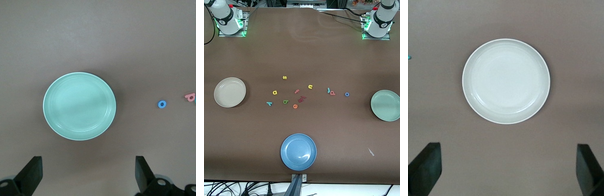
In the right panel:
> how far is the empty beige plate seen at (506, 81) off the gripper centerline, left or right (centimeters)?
left 3.3 centimeters
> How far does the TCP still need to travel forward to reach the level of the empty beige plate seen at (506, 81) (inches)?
14.8 inches
